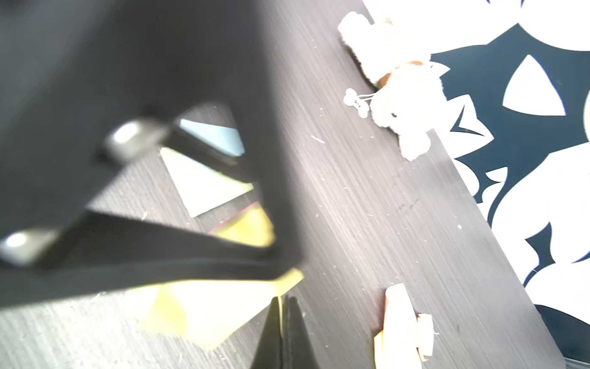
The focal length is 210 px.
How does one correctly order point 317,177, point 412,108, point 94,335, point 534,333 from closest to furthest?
point 94,335, point 317,177, point 412,108, point 534,333

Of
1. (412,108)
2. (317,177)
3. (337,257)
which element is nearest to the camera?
(337,257)

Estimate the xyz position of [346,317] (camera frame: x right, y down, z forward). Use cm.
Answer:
(6.6, 16.0, 27.7)

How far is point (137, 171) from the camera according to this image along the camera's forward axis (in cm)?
21.4

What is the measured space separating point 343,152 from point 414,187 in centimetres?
16.9

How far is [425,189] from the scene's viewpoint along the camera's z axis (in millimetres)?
431

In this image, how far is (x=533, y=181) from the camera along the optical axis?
45.1 centimetres

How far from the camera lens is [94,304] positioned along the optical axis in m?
0.17

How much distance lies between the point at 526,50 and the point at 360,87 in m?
0.29

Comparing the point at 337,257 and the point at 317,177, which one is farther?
the point at 317,177

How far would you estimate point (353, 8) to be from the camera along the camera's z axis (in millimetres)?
494

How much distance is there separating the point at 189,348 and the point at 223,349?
0.03m

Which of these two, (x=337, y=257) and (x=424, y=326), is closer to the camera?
(x=337, y=257)

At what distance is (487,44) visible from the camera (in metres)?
0.43

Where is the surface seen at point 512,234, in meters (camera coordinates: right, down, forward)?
(0.494, 0.107, 0.506)

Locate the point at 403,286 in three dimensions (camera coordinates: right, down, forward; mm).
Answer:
(167, 147, 335)

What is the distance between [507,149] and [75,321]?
712 millimetres

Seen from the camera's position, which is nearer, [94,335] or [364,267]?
[94,335]

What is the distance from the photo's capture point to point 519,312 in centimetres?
46.6

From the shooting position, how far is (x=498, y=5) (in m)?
0.40

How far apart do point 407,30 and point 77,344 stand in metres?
0.54

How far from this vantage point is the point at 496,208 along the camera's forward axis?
0.51m

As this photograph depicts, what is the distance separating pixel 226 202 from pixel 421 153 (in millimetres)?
369
